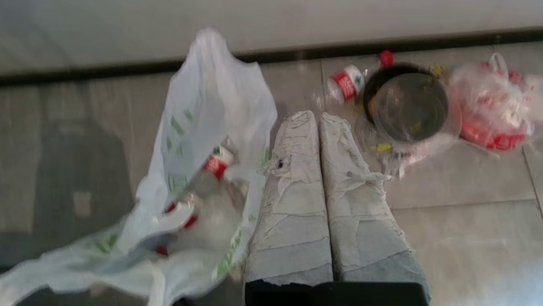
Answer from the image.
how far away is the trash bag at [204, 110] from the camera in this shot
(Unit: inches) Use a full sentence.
From the viewpoint of this photo, the trash bag at [204, 110] is 18 inches away.
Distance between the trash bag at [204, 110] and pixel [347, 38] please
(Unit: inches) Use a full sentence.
As the crow flies, the trash bag at [204, 110] to pixel [347, 38] is 17 inches.
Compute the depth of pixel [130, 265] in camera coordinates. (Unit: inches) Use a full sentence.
Pixel [130, 265] lies at roughly 14 inches from the camera.
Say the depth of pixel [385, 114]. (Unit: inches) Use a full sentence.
Measured from the camera, pixel [385, 114] is 26 inches away.
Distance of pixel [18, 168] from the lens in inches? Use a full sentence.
The depth of pixel [18, 168] is 30 inches.
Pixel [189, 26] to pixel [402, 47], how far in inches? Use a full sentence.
A string stretched from pixel [189, 26] to pixel [402, 47] would measure 19 inches.
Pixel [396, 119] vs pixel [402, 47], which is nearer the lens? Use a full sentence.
Pixel [396, 119] and pixel [402, 47] differ in depth, and the closer of them is pixel [396, 119].
